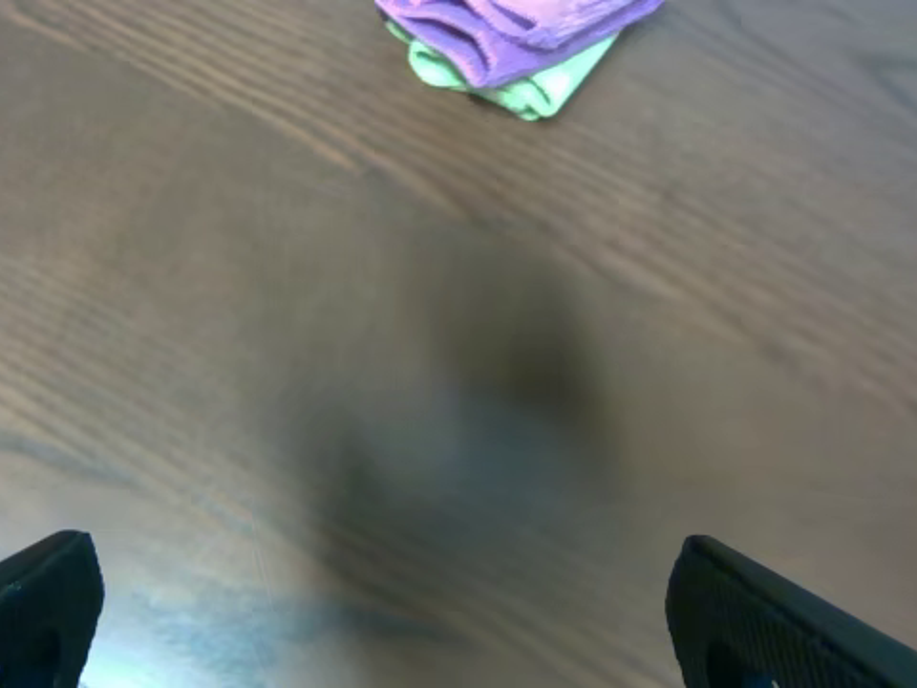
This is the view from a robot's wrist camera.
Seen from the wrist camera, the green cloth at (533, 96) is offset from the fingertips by 8 cm to the right.
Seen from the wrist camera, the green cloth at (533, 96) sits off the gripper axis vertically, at 5 cm up.
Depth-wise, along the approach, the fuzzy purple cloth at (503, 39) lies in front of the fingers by 25 cm.
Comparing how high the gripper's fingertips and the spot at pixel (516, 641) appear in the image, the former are higher.
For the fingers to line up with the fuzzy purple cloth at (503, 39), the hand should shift 6 cm to the right.
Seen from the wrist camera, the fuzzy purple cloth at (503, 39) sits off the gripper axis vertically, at 7 cm up.
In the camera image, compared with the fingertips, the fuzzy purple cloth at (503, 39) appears higher.
